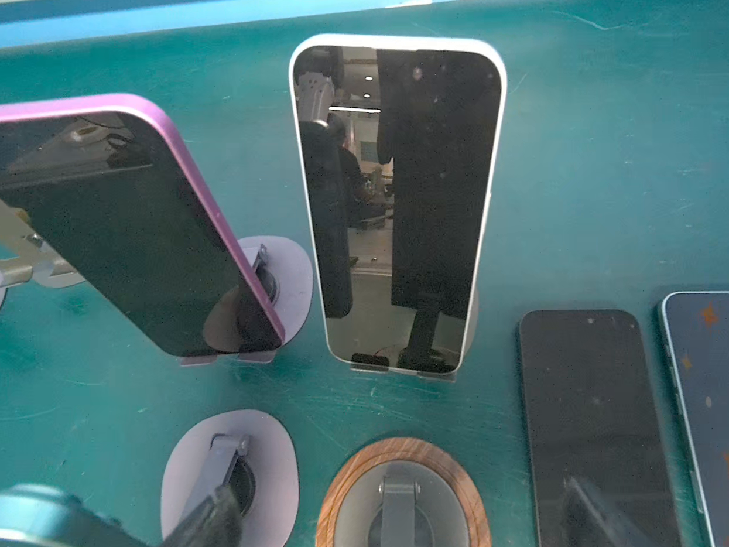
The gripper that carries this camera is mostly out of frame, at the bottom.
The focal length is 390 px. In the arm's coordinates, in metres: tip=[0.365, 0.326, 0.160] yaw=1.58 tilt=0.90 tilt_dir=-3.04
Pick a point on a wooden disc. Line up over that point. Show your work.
Wooden disc: at (392, 449)
Where the gripper would land: (417, 484)
Error right in the picture ≈ -0.015 m
Error up in the picture ≈ 0.017 m
Picture right, in the arm's axes = (cos(yaw), sin(yaw)) = (cos(1.58), sin(1.58)) = (-0.009, 1.000)
Picture up, in the arm's axes = (-sin(yaw), cos(yaw)) = (-1.000, -0.009)
Move = error right × picture right + error up × picture up = -0.015 × (-0.009, 1.000) + 0.017 × (-1.000, -0.009) = (-0.017, -0.015) m
Target = tip + move = (0.365, 0.326) + (-0.017, -0.015) = (0.348, 0.311) m
Length of the move = √((-0.017)² + (-0.015)²) = 0.023 m
Lined up to begin with (within 0.02 m)? 0.023 ≥ 0.02, so no
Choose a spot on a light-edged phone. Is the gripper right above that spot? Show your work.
Light-edged phone: at (87, 164)
Where the gripper would land: (417, 484)
Error right in the picture ≈ -0.099 m
Error up in the picture ≈ 0.094 m
Picture right, in the arm's axes = (cos(yaw), sin(yaw)) = (cos(1.58), sin(1.58)) = (-0.009, 1.000)
Picture up, in the arm's axes = (-sin(yaw), cos(yaw)) = (-1.000, -0.009)
Move = error right × picture right + error up × picture up = -0.099 × (-0.009, 1.000) + 0.094 × (-1.000, -0.009) = (-0.093, -0.100) m
Target = tip + move = (0.365, 0.326) + (-0.093, -0.100) = (0.272, 0.226) m
Length of the move = √((-0.093)² + (-0.100)²) = 0.137 m
Lined up (within 0.02 m)? 0.137 ≥ 0.02, so no
